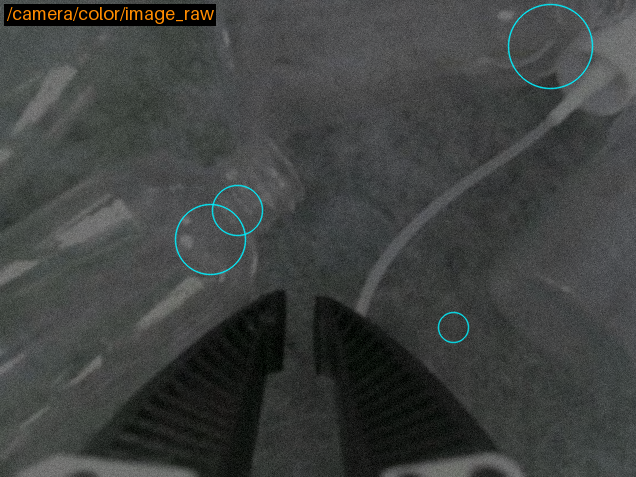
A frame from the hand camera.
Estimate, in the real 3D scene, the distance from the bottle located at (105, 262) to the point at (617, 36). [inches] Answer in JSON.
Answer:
{"result_in": 6}
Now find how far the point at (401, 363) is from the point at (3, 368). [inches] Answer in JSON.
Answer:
{"result_in": 4}
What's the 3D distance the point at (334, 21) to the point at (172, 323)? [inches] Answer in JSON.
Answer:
{"result_in": 4}
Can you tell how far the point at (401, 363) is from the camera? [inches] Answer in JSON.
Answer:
{"result_in": 4}
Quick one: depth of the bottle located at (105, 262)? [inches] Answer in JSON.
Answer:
{"result_in": 5}
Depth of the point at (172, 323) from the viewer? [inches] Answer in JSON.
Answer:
{"result_in": 5}
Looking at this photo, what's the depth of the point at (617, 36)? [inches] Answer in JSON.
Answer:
{"result_in": 5}
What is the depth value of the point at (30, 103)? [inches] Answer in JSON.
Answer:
{"result_in": 5}
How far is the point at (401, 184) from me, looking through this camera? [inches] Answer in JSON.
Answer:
{"result_in": 6}
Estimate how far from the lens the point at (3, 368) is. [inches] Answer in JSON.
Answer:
{"result_in": 5}
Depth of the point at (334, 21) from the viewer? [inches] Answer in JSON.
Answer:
{"result_in": 6}
